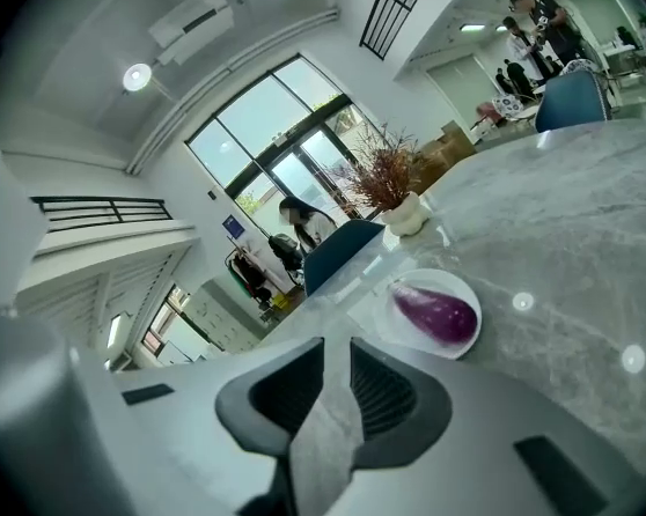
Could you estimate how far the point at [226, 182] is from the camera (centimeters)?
350.1 cm
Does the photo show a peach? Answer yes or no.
No
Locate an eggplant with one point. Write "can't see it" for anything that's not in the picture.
[439, 314]
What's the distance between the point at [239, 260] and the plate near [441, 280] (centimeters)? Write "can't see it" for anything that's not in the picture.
338.4 cm
